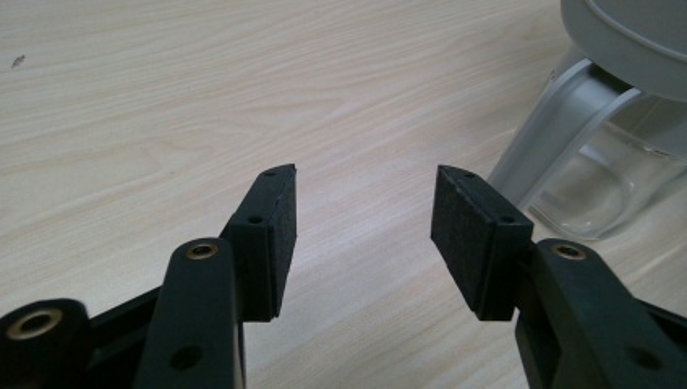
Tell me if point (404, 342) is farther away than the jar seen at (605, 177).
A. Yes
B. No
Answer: B.
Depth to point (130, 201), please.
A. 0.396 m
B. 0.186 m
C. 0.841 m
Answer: B.
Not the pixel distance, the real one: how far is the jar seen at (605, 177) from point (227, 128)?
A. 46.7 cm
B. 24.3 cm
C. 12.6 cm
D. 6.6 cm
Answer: B.
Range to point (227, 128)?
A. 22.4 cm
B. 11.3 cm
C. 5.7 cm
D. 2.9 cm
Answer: A.
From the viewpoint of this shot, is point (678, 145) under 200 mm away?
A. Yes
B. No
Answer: A.
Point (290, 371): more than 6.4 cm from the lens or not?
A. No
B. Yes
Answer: B.
